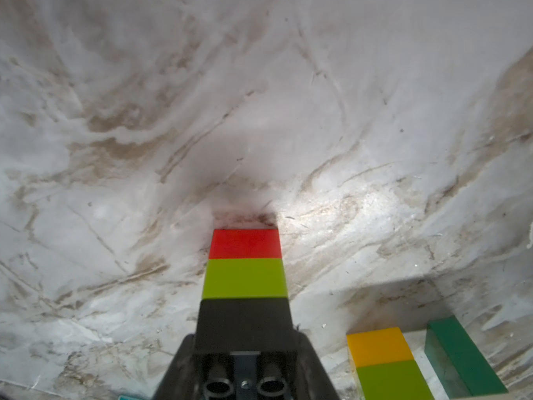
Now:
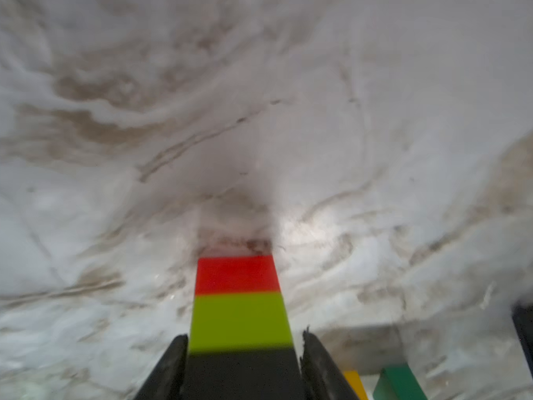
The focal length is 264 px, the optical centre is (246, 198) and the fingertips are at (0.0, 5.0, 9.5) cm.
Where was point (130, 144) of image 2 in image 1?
[147, 155]
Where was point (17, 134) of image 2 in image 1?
[72, 166]
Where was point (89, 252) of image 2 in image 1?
[139, 245]
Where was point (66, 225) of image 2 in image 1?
[118, 226]
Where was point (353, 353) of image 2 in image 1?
[390, 310]
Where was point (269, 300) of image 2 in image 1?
[268, 262]
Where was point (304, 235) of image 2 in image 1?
[308, 203]
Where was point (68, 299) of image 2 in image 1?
[132, 284]
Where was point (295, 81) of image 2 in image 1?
[262, 71]
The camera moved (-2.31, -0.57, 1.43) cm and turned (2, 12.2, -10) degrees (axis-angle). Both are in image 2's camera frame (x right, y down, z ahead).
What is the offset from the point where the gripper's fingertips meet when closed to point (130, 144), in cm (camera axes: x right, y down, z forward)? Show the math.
In image 1: (147, 155)
Lens distortion: small
Corrected for the turn = (147, 155) rotated by (-2, -12.2, 10) degrees = (87, 137)
Shift in x = 87 - 130 = -43 px
Pixels from centre = 87 - 246 = -159 px
Depth = (focal length * move right - pixels from centre * move ahead) / shift = (264 * (-2.31) - (-159) * 1.43) / (-43) = (-609.84 - (-227.37)) / (-43) = -382.47 / (-43) = 8.9 cm
Right of the camera = (x - centre x) * depth / focal length = (130 - 246) * 8.9 / 264 = -3.9 cm
Down from the camera = (y - centre y) * depth / focal length = (144 - 198) * 8.9 / 264 = -1.8 cm
Offset = (right, down, depth) - fingertips = (-3.9, -1.8, 8.9) - (0.0, 5.0, 9.5) = (-3.9, -6.8, -0.6) cm
Between the fingers? no
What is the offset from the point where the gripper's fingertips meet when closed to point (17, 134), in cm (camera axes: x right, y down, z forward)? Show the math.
In image 1: (72, 166)
Lens distortion: small
Corrected for the turn = (72, 166) rotated by (-2, -12.2, 10) degrees = (-12, 130)
Shift in x = -12 - 17 = -29 px
Pixels from centre = -12 - 246 = -258 px
Depth = (focal length * move right - pixels from centre * move ahead) / shift = (264 * (-2.31) - (-258) * 1.43) / (-29) = (-609.84 - (-368.94)) / (-29) = -240.9 / (-29) = 8.3 cm
Right of the camera = (x - centre x) * depth / focal length = (17 - 246) * 8.3 / 264 = -7.2 cm
Down from the camera = (y - centre y) * depth / focal length = (134 - 198) * 8.3 / 264 = -2.0 cm
Offset = (right, down, depth) - fingertips = (-7.2, -2.0, 8.3) - (0.0, 5.0, 9.5) = (-7.2, -7.0, -1.2) cm
Between the fingers? no
